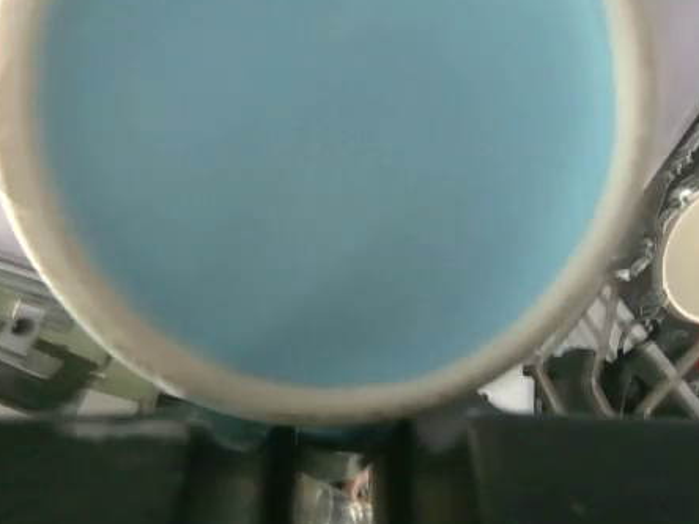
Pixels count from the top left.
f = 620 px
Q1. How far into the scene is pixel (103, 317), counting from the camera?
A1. 7.9cm.

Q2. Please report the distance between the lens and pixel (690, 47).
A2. 65.3cm.

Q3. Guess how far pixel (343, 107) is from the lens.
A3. 8.3cm.

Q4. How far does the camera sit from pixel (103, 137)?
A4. 8.1cm.

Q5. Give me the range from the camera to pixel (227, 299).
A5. 8.2cm.

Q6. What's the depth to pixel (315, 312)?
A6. 7.9cm.

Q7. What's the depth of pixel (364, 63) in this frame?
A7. 8.3cm.

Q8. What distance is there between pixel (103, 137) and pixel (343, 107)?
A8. 3.3cm.

